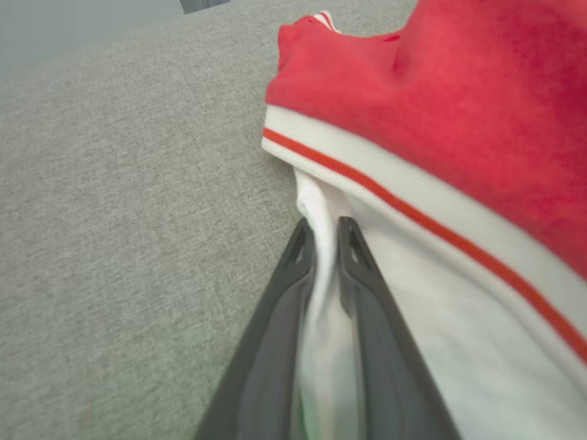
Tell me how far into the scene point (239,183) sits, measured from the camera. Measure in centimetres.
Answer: 11.9 centimetres
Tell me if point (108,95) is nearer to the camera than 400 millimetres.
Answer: yes
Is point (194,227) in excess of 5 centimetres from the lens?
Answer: yes
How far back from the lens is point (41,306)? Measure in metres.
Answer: 0.102 metres
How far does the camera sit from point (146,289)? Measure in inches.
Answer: 4.0 inches
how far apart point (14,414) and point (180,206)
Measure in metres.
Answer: 0.077 metres
